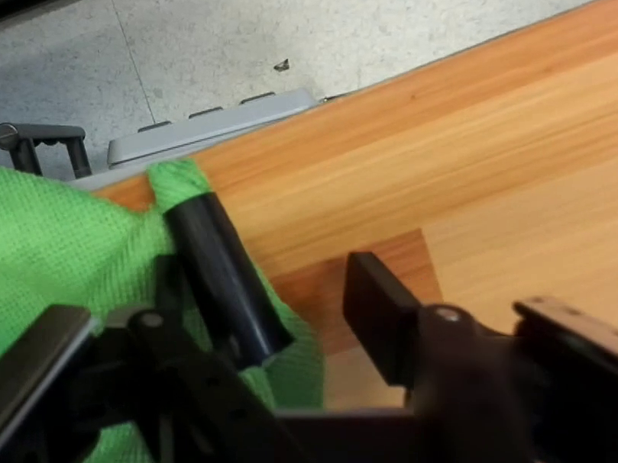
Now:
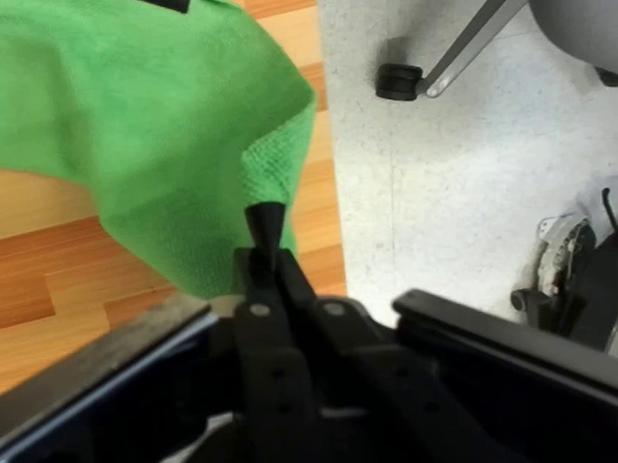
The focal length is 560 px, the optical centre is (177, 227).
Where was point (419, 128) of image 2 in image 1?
out of view
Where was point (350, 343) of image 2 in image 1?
on the gripper
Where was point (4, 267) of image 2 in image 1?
out of view
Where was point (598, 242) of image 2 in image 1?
out of view
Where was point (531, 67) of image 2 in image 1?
out of view
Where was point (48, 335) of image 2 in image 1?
out of view
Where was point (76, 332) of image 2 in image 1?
out of view
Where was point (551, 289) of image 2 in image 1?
out of view
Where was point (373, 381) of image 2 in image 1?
on the gripper
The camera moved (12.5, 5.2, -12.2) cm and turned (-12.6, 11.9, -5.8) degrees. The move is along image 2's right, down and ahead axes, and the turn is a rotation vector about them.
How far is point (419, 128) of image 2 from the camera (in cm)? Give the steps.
Same point in image 1: out of view, so can't triangulate
Depth: about 95.9 cm
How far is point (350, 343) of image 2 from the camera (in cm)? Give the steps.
Same point in image 1: it moves with the camera, so can't triangulate
Depth: about 11.3 cm
